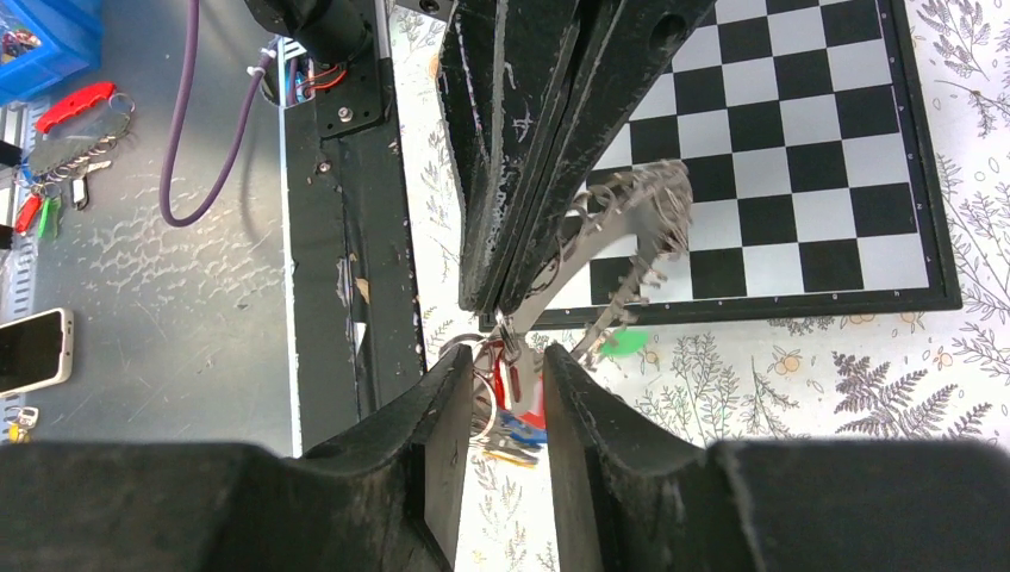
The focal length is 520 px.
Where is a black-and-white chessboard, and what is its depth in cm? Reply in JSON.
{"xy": [787, 116], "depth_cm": 36.5}
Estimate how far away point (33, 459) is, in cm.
3.3
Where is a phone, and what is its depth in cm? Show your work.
Position in the image: (36, 339)
Edge pixels: (36, 315), (36, 389)
Size in the image = 389 - 315 = 74 px
Physical size ≈ 7.9 cm
Distance = focal length · physical size / size in the image = 520 · 7.9 / 74 = 55.5 cm
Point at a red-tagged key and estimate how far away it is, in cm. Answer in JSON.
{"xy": [86, 98], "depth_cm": 60.5}
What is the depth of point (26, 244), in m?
0.593
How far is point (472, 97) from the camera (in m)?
0.138
